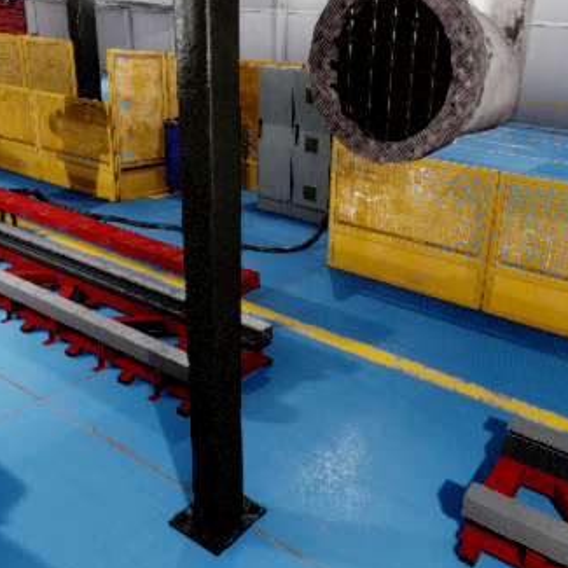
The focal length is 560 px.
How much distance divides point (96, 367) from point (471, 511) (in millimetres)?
3110

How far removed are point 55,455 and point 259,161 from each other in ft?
19.0

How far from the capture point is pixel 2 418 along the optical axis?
13.9 ft

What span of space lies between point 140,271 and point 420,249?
10.2 ft

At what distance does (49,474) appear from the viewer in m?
3.73

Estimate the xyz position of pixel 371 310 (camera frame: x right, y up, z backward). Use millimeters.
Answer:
(928, -260, -5723)

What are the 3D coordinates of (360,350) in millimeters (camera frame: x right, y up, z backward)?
(713, -581, -4988)

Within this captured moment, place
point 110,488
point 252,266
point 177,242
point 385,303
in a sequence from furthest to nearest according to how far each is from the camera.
1. point 177,242
2. point 252,266
3. point 385,303
4. point 110,488

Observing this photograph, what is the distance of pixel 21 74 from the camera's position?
457 inches

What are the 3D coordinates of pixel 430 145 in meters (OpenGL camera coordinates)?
(0.45, 0.43, -1.64)

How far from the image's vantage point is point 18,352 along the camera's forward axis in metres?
5.05

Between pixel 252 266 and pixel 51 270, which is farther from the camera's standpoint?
pixel 252 266

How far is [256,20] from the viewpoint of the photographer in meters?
28.8

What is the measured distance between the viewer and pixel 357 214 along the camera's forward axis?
6.39 metres

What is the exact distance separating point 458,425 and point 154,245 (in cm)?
328

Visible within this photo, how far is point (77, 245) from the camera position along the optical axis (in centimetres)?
739

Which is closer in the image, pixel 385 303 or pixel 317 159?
pixel 385 303

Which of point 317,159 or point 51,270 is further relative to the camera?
point 317,159

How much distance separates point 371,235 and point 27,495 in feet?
13.3

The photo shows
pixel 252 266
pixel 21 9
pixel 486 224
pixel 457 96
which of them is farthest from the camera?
pixel 21 9

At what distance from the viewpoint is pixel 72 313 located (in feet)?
15.8

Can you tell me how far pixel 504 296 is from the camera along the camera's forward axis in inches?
216

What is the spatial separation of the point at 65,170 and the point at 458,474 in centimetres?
845
